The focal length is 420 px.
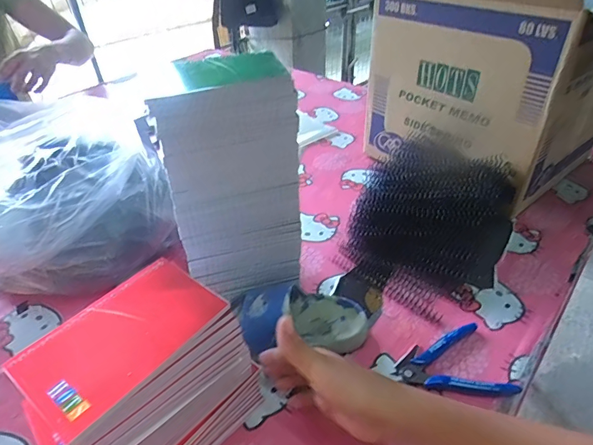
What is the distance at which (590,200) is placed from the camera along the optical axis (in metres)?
0.69

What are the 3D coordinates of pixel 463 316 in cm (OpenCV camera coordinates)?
(20.1, 11.3, 51.0)

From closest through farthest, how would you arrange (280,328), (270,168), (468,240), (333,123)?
(280,328) → (270,168) → (468,240) → (333,123)

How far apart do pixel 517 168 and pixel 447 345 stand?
29.1 cm

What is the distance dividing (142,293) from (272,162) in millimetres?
181

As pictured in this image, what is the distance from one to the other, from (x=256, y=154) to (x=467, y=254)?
30.1 cm

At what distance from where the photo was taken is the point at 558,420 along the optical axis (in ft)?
4.21

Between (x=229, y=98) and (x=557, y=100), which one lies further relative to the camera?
(x=557, y=100)

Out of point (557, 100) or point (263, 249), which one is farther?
point (557, 100)

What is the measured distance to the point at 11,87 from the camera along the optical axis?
0.94 m

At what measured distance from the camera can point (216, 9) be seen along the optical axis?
83.87 inches

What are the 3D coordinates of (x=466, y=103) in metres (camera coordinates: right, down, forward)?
(0.249, -0.175, 0.623)

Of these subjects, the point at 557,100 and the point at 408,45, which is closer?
the point at 557,100

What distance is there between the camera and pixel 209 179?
42.2 cm

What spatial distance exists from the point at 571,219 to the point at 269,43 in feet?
6.36

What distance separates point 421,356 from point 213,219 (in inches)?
10.71

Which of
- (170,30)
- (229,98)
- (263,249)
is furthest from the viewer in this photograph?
(170,30)

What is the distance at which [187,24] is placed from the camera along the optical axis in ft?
6.73

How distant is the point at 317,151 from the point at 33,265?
1.771 ft

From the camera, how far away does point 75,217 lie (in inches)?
19.18

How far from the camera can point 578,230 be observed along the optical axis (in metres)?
0.63

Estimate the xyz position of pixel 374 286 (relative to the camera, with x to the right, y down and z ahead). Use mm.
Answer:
(102, 84, 554)

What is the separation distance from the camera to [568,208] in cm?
66.8
